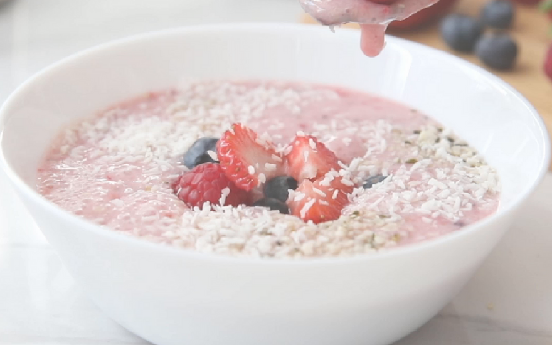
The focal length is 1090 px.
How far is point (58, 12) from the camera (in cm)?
51.3
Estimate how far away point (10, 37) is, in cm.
47.5
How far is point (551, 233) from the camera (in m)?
0.322
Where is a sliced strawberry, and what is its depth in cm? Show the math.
Pixel: (248, 157)
Endpoints: (222, 136), (271, 177)
Span in pixels = √((271 − 222)² + (177 − 136)²) = 64 px
Actual span ≈ 1.7 cm
Distance = focal length × actual span / span in pixels = 1090 × 1.7 / 64 = 29.0 cm
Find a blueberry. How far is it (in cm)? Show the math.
Pixel: (461, 32)
Endpoints: (441, 24), (477, 38)
Span in pixels = √((477 − 441)² + (38 − 24)²) = 39 px
Actual span ≈ 1.6 cm
Distance = focal length × actual span / span in pixels = 1090 × 1.6 / 39 = 44.7 cm
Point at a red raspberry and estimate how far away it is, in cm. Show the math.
Pixel: (207, 187)
Endpoints: (175, 182), (248, 193)
Span in pixels = √((248 − 175)² + (193 − 182)²) = 74 px
Actual span ≈ 1.9 cm
Distance = focal length × actual span / span in pixels = 1090 × 1.9 / 74 = 28.0 cm
